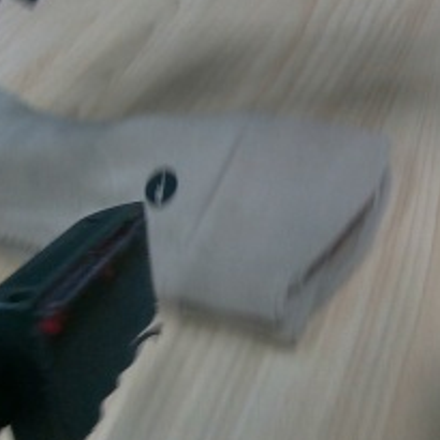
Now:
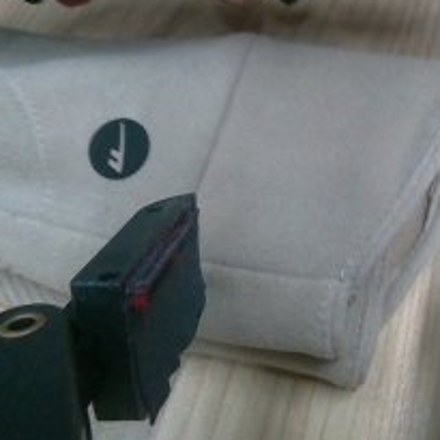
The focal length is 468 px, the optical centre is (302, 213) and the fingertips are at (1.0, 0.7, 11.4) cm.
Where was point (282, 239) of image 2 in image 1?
[253, 249]
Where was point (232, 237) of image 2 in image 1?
[222, 246]
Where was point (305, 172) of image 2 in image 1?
[278, 201]
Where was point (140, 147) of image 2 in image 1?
[173, 184]
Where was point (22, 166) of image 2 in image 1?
[102, 195]
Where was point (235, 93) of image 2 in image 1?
[236, 150]
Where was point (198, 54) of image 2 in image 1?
[216, 122]
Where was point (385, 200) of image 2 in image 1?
[324, 224]
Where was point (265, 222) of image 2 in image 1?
[244, 237]
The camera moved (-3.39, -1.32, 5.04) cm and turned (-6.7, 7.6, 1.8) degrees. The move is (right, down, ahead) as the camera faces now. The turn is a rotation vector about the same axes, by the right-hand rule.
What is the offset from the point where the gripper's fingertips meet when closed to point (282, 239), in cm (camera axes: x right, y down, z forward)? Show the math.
In image 1: (253, 249)
Lens distortion: small
Without the rotation = (253, 249) rotated by (6.7, -7.6, -1.8) degrees = (189, 197)
Shift in x = 189 − 282 = -93 px
Pixels from centre = 189 − 302 = -113 px
Depth = (focal length × move right − pixels from centre × move ahead) ÷ shift = (468 × (-3.39) − (-113) × 5.04) ÷ (-93) = (-1586.52 − (-569.52)) ÷ (-93) = -1017 ÷ (-93) = 10.9 cm
Right of the camera = (x − centre x) × depth ÷ focal length = (282 − 302) × 10.9 ÷ 468 = -0.5 cm
Down from the camera = (y − centre y) × depth ÷ focal length = (239 − 213) × 10.9 ÷ 468 = 0.6 cm
From the fingertips = (right, down, depth) − fingertips = (-0.5, 0.6, 10.9) − (1.0, 0.7, 11.4) = (-1.5, -0.1, -0.5) cm
If I closed now, would that point be between the fingertips? yes
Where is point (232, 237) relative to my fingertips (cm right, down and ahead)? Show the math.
In image 1: (222, 246)
Lens distortion: small
Without the rotation = (222, 246) rotated by (6.7, -7.6, -1.8) degrees = (157, 195)
Shift in x = 157 − 232 = -75 px
Pixels from centre = 157 − 302 = -145 px
Depth = (focal length × move right − pixels from centre × move ahead) ÷ shift = (468 × (-3.39) − (-145) × 5.04) ÷ (-75) = (-1586.52 − (-730.8)) ÷ (-75) = -855.72 ÷ (-75) = 11.4 cm
Right of the camera = (x − centre x) × depth ÷ focal length = (232 − 302) × 11.4 ÷ 468 = -1.7 cm
Down from the camera = (y − centre y) × depth ÷ focal length = (237 − 213) × 11.4 ÷ 468 = 0.6 cm
From the fingertips = (right, down, depth) − fingertips = (-1.7, 0.6, 11.4) − (1.0, 0.7, 11.4) = (-2.7, -0.1, 0.0) cm
If I closed now, would that point be between the fingertips? maybe
